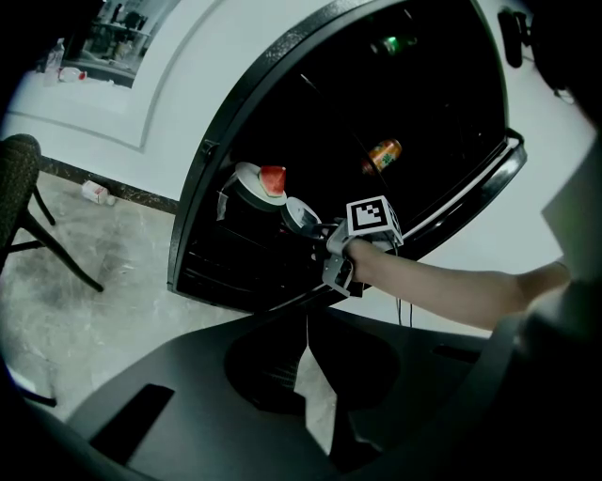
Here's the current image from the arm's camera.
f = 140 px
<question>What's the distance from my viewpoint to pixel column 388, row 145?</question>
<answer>Approximately 10.9 inches.</answer>
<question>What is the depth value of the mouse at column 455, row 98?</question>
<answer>I can't spot any mouse.</answer>
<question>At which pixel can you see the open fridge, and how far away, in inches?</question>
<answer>column 226, row 273, 19.5 inches</answer>
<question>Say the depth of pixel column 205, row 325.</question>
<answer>16.3 inches, roughly.</answer>
